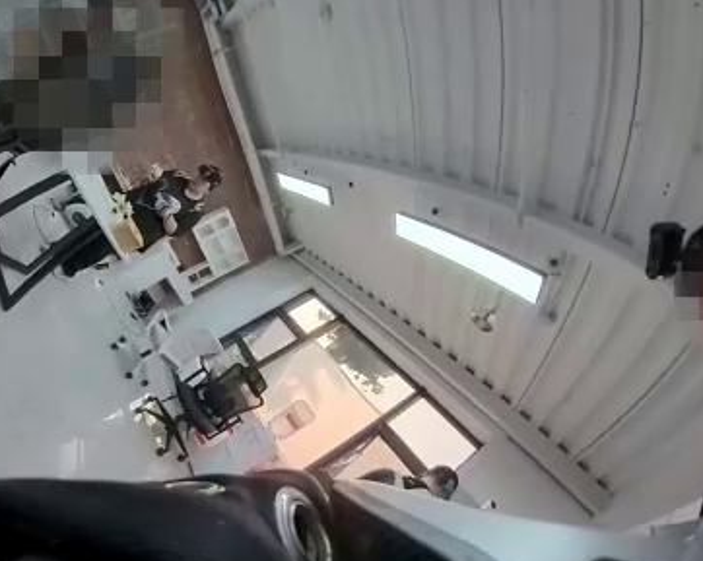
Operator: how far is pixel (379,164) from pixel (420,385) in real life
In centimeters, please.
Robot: 257.3 cm
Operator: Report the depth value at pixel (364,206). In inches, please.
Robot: The depth is 138.1 in.
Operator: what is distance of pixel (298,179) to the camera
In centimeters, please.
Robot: I'd say 362.1 cm.
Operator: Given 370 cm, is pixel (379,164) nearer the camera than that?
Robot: yep
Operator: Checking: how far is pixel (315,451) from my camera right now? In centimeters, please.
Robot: Around 294.8 cm.
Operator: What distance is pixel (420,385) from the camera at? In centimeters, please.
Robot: Close to 348.0 cm.
